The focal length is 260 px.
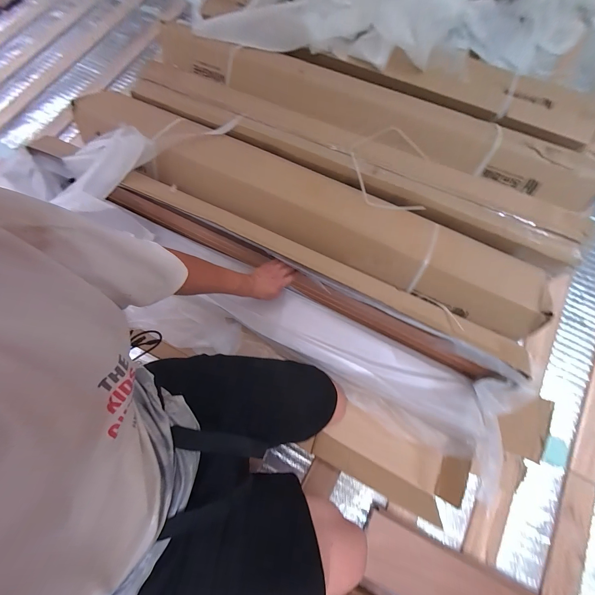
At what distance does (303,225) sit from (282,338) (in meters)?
0.324

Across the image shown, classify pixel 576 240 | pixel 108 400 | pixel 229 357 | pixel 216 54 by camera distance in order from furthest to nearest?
pixel 216 54
pixel 576 240
pixel 229 357
pixel 108 400

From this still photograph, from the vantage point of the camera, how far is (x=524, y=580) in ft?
2.060

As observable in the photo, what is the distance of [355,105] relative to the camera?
2.523 feet

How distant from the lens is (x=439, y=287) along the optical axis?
69.9 centimetres

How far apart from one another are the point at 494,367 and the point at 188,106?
1.148 meters

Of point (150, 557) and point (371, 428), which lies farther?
point (371, 428)

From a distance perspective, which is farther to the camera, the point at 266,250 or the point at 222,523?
the point at 266,250

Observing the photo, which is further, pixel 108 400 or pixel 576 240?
pixel 576 240

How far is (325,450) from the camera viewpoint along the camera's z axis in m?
0.680

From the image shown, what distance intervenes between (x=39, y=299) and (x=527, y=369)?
817mm

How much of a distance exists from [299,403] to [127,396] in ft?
1.148

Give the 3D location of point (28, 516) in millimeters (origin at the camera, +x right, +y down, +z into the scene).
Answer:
(-221, 180, 216)

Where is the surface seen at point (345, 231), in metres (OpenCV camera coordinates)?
(0.129, -0.177, 0.706)

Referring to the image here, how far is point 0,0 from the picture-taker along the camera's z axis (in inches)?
46.04

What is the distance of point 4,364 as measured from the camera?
19.3 cm

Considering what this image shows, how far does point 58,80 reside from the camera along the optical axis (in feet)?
3.658

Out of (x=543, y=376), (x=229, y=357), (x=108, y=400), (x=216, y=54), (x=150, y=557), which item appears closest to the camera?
(x=108, y=400)

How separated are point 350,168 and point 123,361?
753 mm

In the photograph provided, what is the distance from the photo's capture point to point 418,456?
68.3 cm

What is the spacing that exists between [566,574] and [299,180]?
1.222 metres

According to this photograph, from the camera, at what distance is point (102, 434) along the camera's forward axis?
0.316 metres

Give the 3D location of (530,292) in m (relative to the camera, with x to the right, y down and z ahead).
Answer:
(0.613, -0.014, 0.690)
